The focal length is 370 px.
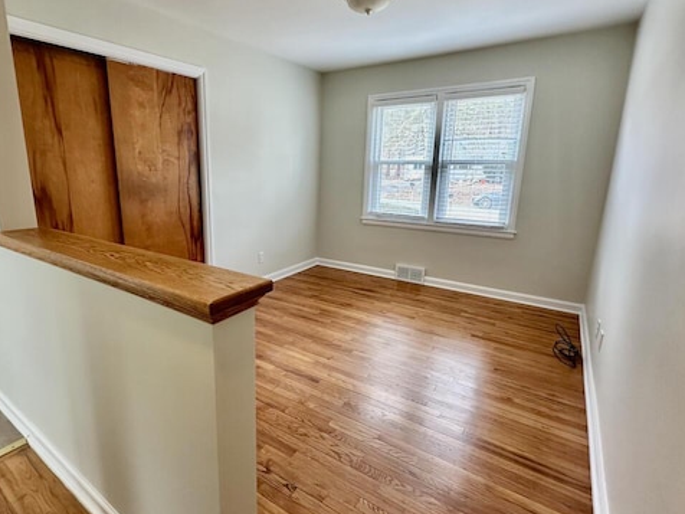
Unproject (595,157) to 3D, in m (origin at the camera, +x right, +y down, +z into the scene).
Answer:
(2.07, -0.84, 3.34)

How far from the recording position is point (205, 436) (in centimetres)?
85

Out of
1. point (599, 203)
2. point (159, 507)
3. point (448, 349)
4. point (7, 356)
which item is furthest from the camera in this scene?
point (599, 203)

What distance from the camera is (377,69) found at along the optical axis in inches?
159

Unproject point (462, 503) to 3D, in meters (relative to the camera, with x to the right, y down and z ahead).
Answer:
(0.46, 0.97, 1.54)

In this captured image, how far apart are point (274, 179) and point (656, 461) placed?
353 cm

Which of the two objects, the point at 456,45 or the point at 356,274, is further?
the point at 356,274

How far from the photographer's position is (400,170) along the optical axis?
414 cm

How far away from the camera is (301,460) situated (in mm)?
1669

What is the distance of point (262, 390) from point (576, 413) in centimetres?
173

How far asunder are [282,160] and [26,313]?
301 cm

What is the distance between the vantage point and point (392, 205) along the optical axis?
4264mm

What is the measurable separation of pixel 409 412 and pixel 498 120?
2853 millimetres

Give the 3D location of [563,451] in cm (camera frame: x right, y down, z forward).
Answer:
(102, 91, 189)

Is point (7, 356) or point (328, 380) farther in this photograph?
point (328, 380)

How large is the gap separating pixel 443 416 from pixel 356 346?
0.85m

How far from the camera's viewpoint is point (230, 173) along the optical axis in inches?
132

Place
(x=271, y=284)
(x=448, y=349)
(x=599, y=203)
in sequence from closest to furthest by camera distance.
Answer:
(x=271, y=284) < (x=448, y=349) < (x=599, y=203)

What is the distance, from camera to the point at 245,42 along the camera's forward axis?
3.19m

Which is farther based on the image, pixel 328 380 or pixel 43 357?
pixel 328 380

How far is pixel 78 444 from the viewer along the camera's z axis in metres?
1.32

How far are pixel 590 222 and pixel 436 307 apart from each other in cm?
147

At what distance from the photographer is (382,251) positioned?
442 cm
